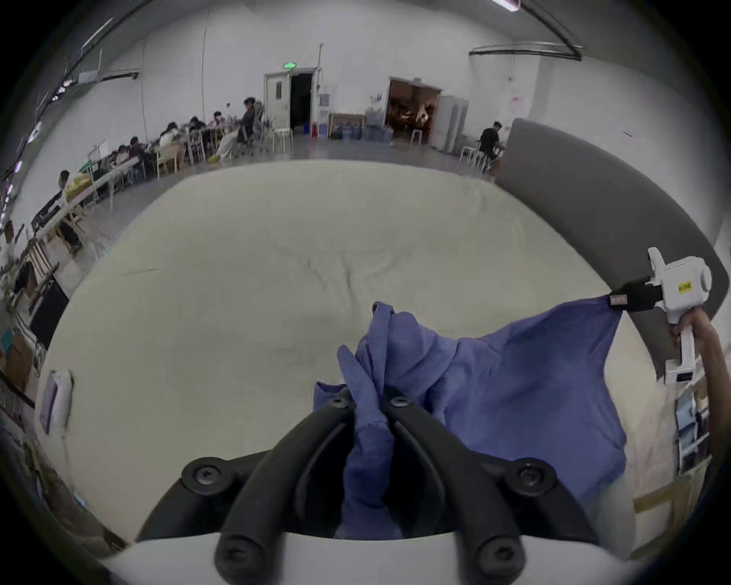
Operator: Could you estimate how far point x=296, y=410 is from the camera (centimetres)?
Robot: Around 24.3 centimetres
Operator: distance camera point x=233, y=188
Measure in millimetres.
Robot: Around 726 millimetres
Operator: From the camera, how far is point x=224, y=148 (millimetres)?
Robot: Around 2966 millimetres
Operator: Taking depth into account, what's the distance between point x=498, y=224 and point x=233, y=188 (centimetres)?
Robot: Around 107.3 centimetres
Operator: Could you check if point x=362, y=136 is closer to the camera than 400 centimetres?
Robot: No
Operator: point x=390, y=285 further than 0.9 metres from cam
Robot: No
